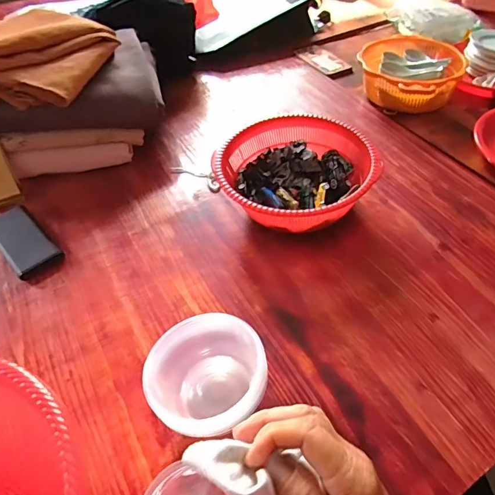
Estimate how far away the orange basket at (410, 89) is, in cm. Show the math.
Endpoints: (357, 61), (466, 61)
Actual size ≈ 22.7 cm
Size in pixels = 466 − 357 = 109 px
Focal length ≈ 420 px
Distance = focal length × actual size / size in pixels = 420 × 22.7 / 109 = 87.5 cm
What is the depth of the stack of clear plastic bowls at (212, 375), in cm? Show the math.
Endpoints: (141, 375), (268, 375)
Actual size ≈ 13.1 cm
Size in pixels = 268 − 141 = 127 px
Distance = focal length × actual size / size in pixels = 420 × 13.1 / 127 = 43.3 cm
